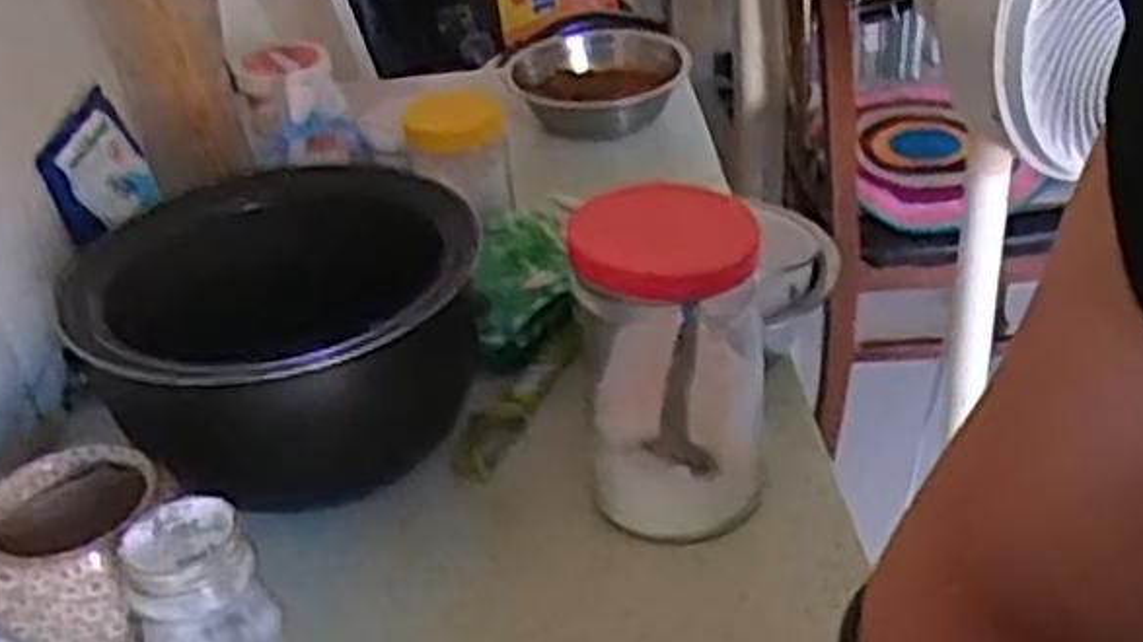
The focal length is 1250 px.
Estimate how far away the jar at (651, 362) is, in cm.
67.7
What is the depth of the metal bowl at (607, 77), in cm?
115.0
